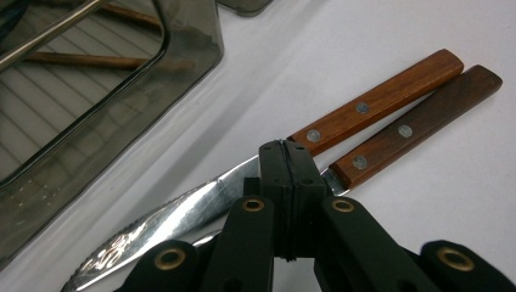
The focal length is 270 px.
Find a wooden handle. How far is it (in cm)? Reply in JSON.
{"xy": [441, 66], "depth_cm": 13.0}
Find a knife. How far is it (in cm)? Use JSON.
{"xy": [203, 203], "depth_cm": 9.1}
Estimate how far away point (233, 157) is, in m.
0.122
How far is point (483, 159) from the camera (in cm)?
11.8
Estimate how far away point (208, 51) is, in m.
0.136
